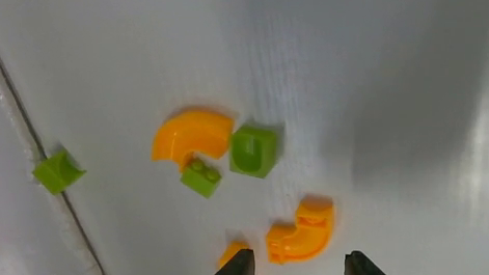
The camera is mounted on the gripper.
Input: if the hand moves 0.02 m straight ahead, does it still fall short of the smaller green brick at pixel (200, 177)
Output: Yes
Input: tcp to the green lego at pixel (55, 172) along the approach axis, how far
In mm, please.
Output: 65 mm
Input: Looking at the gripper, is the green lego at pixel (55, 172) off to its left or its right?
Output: Left
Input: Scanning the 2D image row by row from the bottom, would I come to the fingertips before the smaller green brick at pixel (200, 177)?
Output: Yes
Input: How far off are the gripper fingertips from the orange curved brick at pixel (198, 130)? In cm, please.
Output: 7.1 cm
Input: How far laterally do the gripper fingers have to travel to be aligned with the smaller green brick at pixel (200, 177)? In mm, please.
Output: 45 mm to the left
